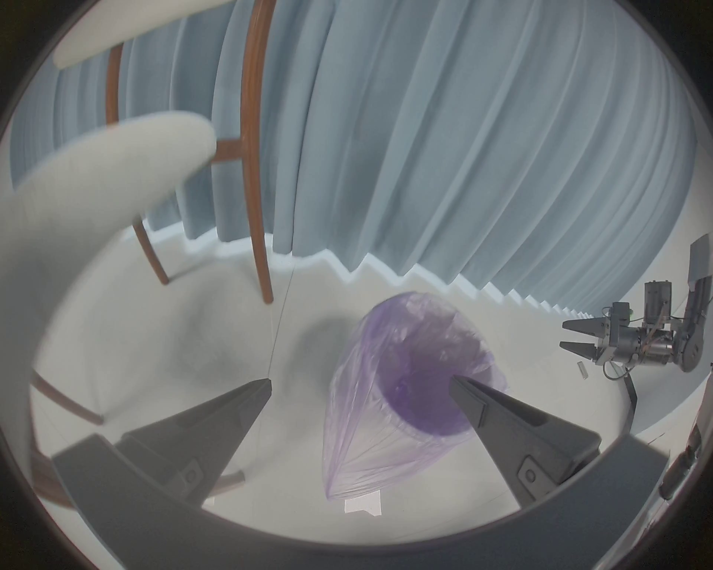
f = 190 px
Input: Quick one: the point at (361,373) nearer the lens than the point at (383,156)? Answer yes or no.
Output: Yes
